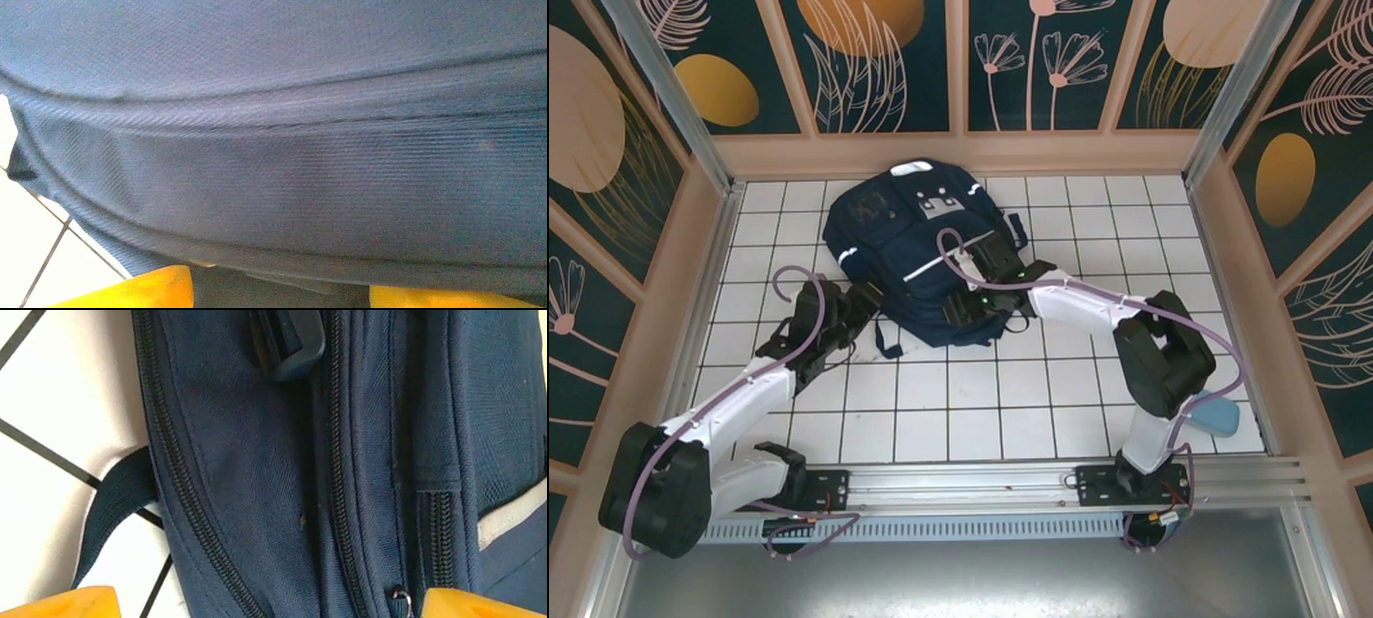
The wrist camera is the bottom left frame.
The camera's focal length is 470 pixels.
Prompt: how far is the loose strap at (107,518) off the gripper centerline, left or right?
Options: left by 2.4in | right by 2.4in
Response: left by 2.4in

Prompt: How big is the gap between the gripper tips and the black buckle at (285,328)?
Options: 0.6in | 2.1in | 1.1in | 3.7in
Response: 3.7in

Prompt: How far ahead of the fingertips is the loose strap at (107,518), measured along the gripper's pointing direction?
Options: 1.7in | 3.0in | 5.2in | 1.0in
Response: 3.0in

